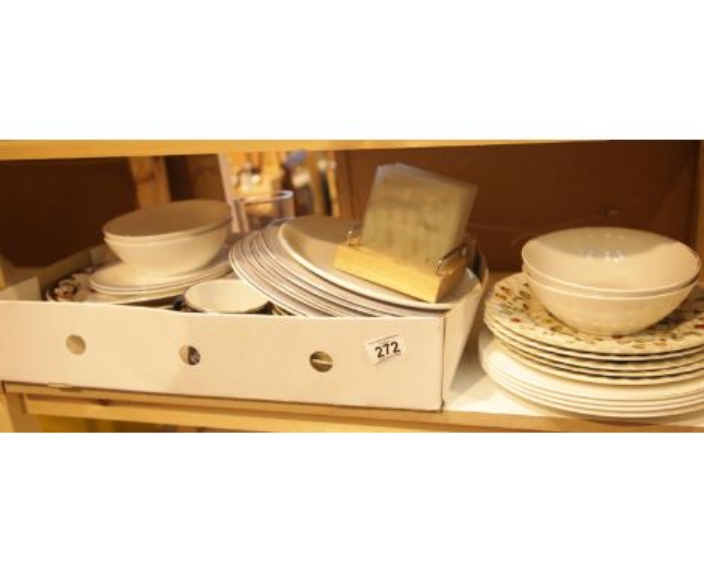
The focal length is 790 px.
Query: Range to the white ceramic bowl at pixel 611,262? Measure in centimeters. Return JSON.
Result: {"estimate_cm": 77.0}
Query: Give the true size of the white ceramic bowl at pixel 611,262 along its longest axis. Measure in centimeters. Return JSON.
Result: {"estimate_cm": 17.3}
Query: the depth at the white ceramic dish at pixel 322,259? Measure in centimeters. Return JSON.
Result: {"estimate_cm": 84.0}
Query: How much distance separates the camera from the glass jar in background? Measure in centimeters. Return JSON.
Result: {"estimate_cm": 107.7}
